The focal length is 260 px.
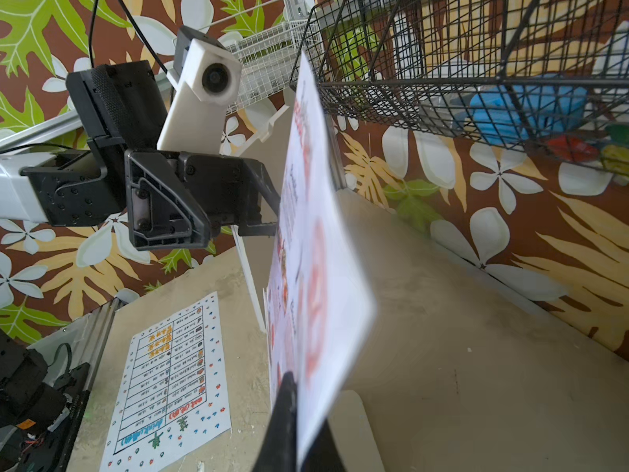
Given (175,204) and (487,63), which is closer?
(175,204)

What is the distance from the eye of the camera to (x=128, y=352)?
0.544m

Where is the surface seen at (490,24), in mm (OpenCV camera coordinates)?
(186, -211, 297)

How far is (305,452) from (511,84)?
6.79 inches

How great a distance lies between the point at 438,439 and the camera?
0.305m

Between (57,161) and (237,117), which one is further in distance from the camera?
(237,117)

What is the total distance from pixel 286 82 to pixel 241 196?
37.9cm

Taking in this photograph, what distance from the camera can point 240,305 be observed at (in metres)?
0.554

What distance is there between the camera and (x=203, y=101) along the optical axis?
0.191 metres

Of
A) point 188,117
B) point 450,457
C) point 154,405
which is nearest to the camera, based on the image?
point 188,117

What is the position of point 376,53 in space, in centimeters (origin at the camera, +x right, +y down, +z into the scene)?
(10.2, -28.7, 45.3)

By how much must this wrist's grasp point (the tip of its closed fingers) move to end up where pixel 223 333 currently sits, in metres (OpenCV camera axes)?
(-0.174, 0.128, 0.412)

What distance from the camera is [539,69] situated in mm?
278

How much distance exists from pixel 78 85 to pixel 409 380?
0.464 metres

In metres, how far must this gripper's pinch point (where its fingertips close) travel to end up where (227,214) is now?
0.181

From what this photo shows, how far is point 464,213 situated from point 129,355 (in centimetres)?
70.3

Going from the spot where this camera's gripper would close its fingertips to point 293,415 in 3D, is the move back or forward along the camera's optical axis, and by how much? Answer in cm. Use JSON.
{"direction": "back", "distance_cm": 2.2}

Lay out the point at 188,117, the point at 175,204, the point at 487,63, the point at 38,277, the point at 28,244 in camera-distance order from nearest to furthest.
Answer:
the point at 175,204 → the point at 188,117 → the point at 487,63 → the point at 28,244 → the point at 38,277

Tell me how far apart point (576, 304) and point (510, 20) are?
0.323 m

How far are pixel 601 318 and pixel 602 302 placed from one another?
0.024 m

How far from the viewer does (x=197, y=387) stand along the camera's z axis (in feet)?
1.424

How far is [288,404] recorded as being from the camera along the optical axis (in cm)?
7.6

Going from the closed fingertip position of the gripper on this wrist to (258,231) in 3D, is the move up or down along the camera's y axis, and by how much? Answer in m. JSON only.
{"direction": "up", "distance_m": 0.054}

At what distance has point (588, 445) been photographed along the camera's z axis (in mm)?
274

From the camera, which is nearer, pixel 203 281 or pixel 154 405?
pixel 154 405

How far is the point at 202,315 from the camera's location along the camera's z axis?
563mm

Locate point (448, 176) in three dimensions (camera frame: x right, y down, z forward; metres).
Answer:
(0.220, -0.091, 0.455)
